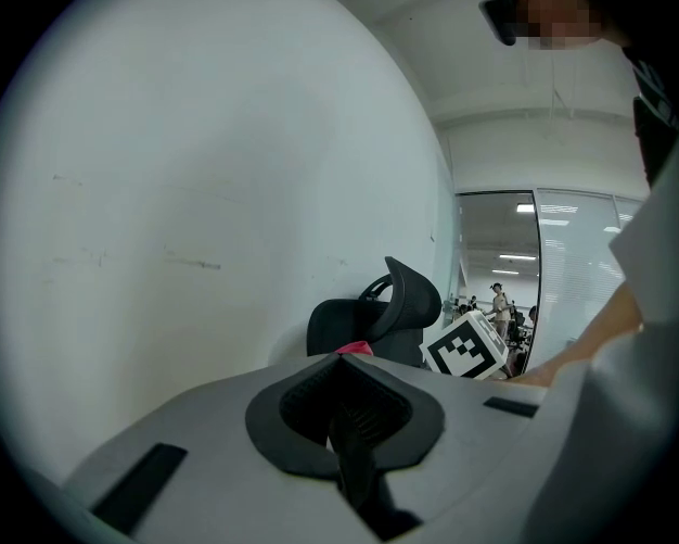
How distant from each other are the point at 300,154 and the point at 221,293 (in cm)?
30.3

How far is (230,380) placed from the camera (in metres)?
0.066

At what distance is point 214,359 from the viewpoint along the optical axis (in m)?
0.202

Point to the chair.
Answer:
[375, 316]

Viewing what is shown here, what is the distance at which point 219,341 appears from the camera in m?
0.210

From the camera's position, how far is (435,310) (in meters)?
0.461

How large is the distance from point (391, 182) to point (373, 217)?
20.3 cm

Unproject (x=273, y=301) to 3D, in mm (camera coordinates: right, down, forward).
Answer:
(-117, 52, 277)

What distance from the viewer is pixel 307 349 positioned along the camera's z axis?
0.702ft

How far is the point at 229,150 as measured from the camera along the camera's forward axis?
0.649 ft

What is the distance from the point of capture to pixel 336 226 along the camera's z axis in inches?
14.81

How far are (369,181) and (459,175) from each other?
6.677 feet

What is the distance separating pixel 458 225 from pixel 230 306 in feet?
6.743

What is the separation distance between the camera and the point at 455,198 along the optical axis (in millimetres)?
1541

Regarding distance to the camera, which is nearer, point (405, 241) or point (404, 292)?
point (404, 292)

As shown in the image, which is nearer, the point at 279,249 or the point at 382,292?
the point at 279,249

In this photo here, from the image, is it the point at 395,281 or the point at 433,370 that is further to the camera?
the point at 395,281

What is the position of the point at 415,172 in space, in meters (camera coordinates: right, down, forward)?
(0.407, -0.533, 0.747)
